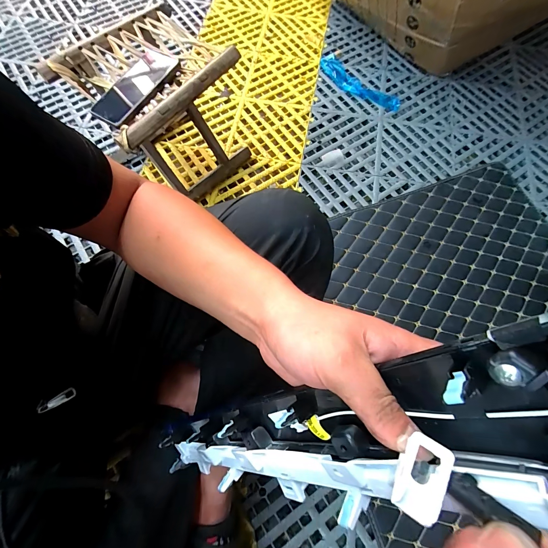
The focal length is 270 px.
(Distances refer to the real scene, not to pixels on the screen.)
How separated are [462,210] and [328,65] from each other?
1.990ft

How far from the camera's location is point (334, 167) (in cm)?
71.2

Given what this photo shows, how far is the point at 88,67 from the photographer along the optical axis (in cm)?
49.6

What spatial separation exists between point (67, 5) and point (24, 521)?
143.2 centimetres

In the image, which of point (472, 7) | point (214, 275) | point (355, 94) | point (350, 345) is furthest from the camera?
point (355, 94)

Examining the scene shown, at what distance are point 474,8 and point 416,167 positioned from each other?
0.33 meters

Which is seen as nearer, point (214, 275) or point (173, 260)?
point (214, 275)

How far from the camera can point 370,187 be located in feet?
2.29

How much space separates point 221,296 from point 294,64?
0.93 m

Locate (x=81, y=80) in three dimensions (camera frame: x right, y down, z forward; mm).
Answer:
(-356, -358, 502)

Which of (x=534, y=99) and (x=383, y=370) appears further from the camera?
(x=534, y=99)

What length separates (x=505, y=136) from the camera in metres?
0.76

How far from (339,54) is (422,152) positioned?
439 millimetres

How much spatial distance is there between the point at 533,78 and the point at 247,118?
894 mm

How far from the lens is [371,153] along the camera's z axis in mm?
735

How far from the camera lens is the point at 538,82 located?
0.83m

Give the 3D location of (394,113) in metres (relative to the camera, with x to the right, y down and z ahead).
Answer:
(0.349, -0.464, 0.785)

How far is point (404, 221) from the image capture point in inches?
25.73

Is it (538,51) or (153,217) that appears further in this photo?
(538,51)

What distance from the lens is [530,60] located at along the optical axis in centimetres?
87.3

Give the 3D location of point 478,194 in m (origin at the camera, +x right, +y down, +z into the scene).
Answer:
(0.513, -0.200, 0.681)

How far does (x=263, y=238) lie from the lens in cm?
29.2

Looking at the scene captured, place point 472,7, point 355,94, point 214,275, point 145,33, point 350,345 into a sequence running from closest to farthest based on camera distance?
point 350,345, point 214,275, point 145,33, point 472,7, point 355,94
